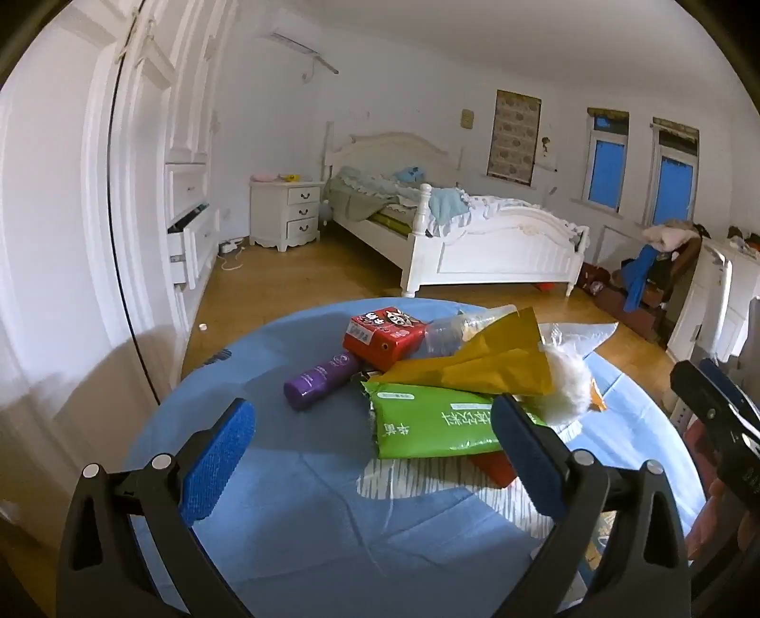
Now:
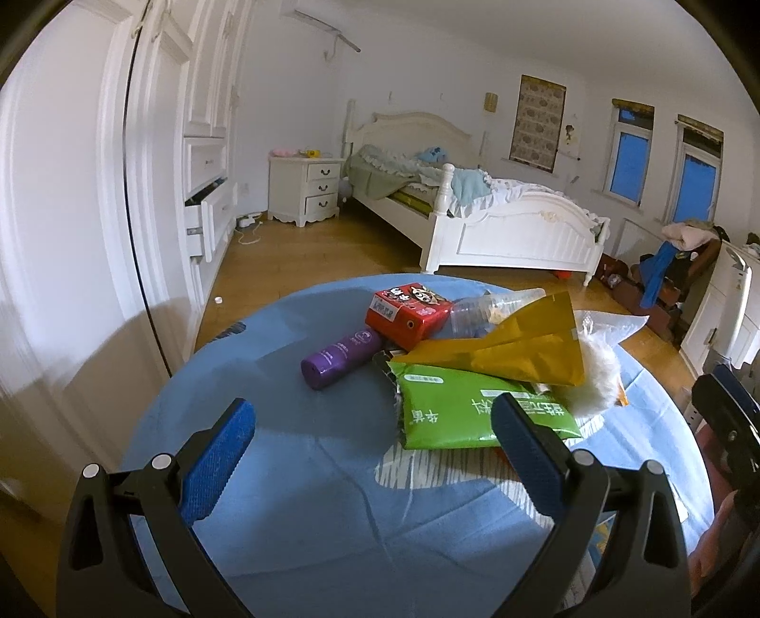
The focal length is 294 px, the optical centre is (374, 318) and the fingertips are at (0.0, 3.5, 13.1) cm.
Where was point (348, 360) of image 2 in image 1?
[328, 382]
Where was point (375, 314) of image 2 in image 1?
[352, 338]
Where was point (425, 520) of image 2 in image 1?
[407, 526]
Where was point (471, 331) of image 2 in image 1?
[445, 350]
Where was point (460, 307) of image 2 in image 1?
[434, 328]
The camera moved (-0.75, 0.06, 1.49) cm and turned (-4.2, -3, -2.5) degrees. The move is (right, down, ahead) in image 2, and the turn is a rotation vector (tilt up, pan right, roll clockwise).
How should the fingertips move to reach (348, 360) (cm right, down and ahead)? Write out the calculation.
In image 1: (328, 382)
Lens distortion: small
Corrected for the turn = (328, 382) rotated by (4.2, 3, 2.5) degrees = (342, 358)
Parallax in x = 342 - 348 = -6 px, too small to triangulate
Depth by eye: about 21.4 cm
Right of the camera = (x - centre x) * depth / focal length = (348 - 374) * 21.4 / 294 = -1.9 cm
Down from the camera = (y - centre y) * depth / focal length = (360 - 318) * 21.4 / 294 = 3.1 cm
From the fingertips = (right, down, depth) - fingertips = (-1.9, 3.1, 21.4) - (0.0, 3.5, 13.1) = (-1.9, -0.4, 8.3) cm
If I closed now, would that point be between the fingertips? no
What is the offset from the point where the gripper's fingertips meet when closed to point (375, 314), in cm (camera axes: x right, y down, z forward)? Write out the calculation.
In image 1: (352, 338)
Lens distortion: small
Corrected for the turn = (352, 338) rotated by (4.2, 3, 2.5) degrees = (367, 316)
Parallax in x = 367 - 375 = -8 px, too small to triangulate
Depth by eye: about 23.8 cm
Right of the camera = (x - centre x) * depth / focal length = (375 - 374) * 23.8 / 294 = 0.1 cm
Down from the camera = (y - centre y) * depth / focal length = (314 - 318) * 23.8 / 294 = -0.3 cm
From the fingertips = (right, down, depth) - fingertips = (0.1, -0.3, 23.8) - (0.0, 3.5, 13.1) = (0.1, -3.8, 10.7) cm
If I closed now, would that point be between the fingertips? no
